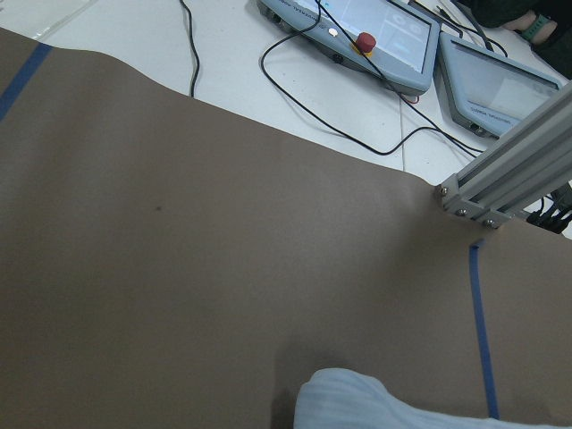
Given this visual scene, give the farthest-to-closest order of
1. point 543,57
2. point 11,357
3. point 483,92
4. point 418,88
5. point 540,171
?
1. point 543,57
2. point 483,92
3. point 418,88
4. point 540,171
5. point 11,357

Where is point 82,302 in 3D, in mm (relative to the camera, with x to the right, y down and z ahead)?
(-119, 50, 242)

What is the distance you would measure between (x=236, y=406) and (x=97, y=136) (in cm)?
20.8

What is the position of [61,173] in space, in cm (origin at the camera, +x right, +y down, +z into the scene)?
(-14.9, -2.9, 27.5)

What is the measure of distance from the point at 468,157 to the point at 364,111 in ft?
0.612

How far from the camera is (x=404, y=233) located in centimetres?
36.7

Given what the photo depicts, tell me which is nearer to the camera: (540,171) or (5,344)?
(5,344)

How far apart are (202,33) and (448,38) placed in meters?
0.459

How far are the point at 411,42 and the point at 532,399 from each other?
1.882 feet

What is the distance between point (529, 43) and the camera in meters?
0.978

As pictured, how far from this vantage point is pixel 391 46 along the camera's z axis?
667mm

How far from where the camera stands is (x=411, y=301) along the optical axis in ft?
1.090

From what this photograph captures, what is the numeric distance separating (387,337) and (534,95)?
2.287ft

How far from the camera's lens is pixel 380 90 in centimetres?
64.9

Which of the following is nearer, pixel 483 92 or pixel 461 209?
pixel 461 209

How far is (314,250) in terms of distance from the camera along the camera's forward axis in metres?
0.322

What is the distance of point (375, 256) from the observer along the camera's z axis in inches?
13.48

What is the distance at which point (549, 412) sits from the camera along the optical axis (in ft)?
1.079

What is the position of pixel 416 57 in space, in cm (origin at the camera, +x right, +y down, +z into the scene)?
(21.2, -26.0, 67.9)

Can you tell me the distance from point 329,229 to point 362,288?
0.054 meters

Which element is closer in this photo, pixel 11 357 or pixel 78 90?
pixel 11 357

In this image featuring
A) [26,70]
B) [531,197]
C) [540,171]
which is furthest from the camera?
[531,197]

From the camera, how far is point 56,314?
0.768 ft
